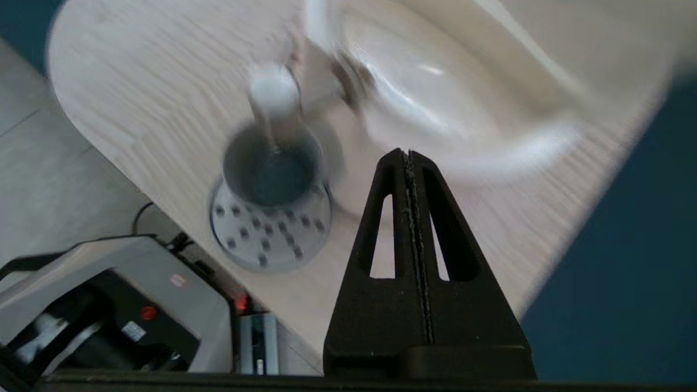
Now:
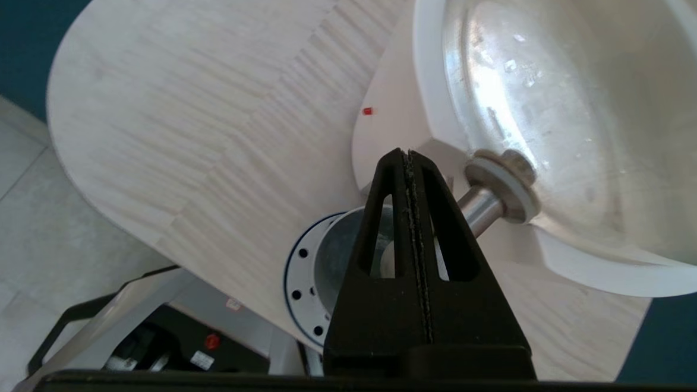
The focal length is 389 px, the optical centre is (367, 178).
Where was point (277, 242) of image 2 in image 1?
[217, 177]
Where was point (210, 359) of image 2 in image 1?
[142, 331]
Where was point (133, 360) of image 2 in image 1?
[65, 321]
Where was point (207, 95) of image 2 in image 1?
[186, 52]
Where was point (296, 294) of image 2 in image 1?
[219, 211]
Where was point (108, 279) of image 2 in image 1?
[61, 246]
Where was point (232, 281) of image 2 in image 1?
[171, 202]
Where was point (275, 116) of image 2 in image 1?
[239, 79]
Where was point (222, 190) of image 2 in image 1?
[181, 127]
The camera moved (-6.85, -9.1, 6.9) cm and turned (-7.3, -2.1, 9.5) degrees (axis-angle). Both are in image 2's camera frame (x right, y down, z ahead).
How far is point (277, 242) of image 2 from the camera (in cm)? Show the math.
In image 1: (217, 177)
Lens distortion: small
Corrected for the turn = (217, 177) rotated by (7.3, 2.1, -9.5) degrees = (230, 151)
Shift in y = 151 - 242 = -91 px
Pixels from centre = 151 - 178 = -27 px
Depth = (focal length · move down - pixels from centre · move ahead) / shift = (389 · (-9.1) - (-27) · 6.9) / (-91) = (-3539.9 - (-186.3)) / (-91) = -3353.6 / (-91) = 36.9 cm
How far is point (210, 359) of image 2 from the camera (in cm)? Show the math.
In image 1: (142, 331)
Lens distortion: small
Corrected for the turn = (142, 331) rotated by (7.3, 2.1, -9.5) degrees = (193, 305)
Shift in y = 305 - 359 = -54 px
Pixels from centre = 305 - 178 = 127 px
Depth = (focal length · move down - pixels from centre · move ahead) / shift = (389 · (-9.1) - 127 · 6.9) / (-54) = (-3539.9 - 876.3) / (-54) = -4416.2 / (-54) = 81.8 cm
